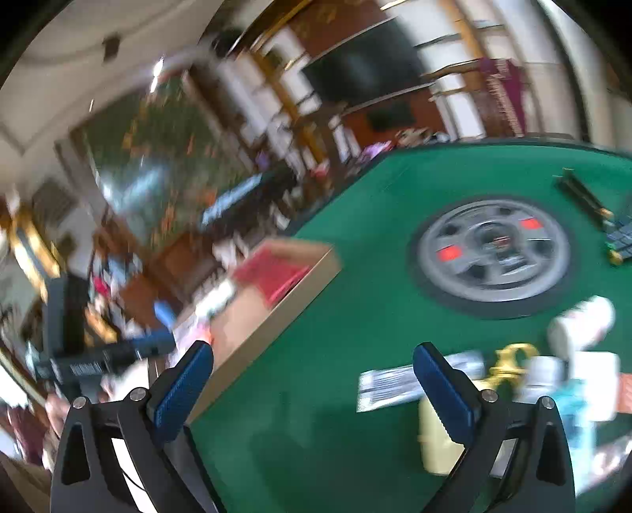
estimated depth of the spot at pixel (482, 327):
0.17m
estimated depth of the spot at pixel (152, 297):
2.40m
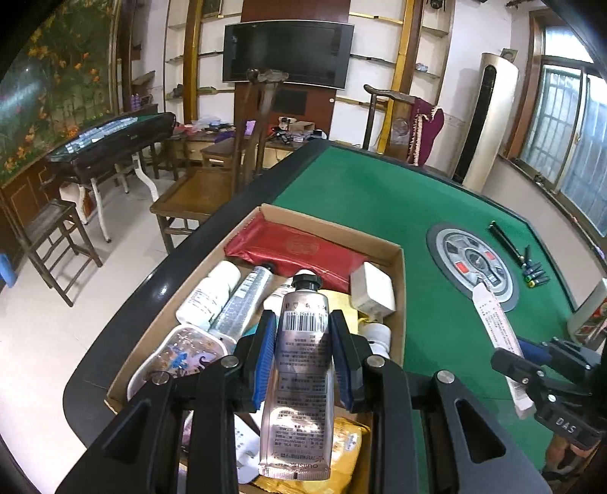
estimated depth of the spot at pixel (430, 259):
0.34m
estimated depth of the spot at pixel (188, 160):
2.04m
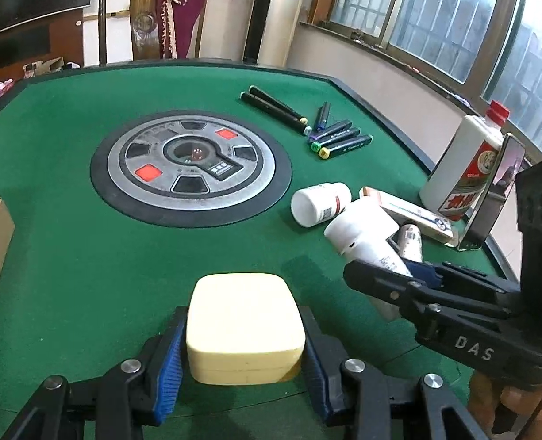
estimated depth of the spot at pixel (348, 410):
0.06m
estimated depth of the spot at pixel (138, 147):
0.28m
